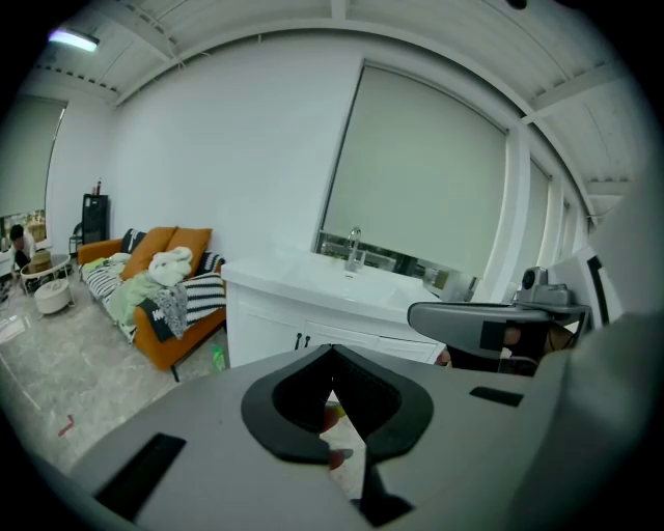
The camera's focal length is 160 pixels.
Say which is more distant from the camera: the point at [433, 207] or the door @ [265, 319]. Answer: The point at [433, 207] is more distant.
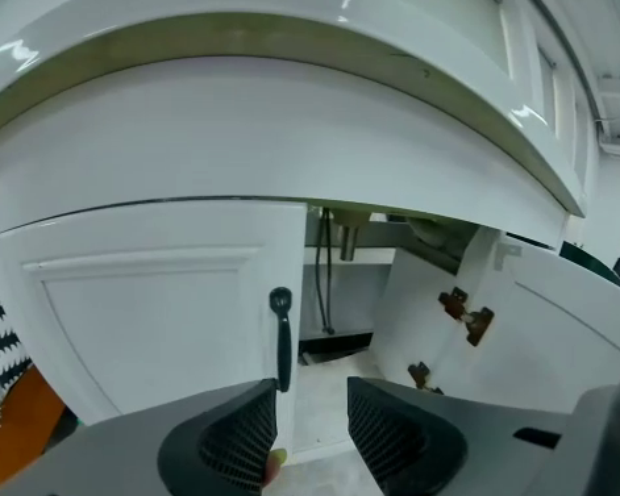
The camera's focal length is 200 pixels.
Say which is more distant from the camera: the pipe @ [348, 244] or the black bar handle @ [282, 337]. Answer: The pipe is more distant.
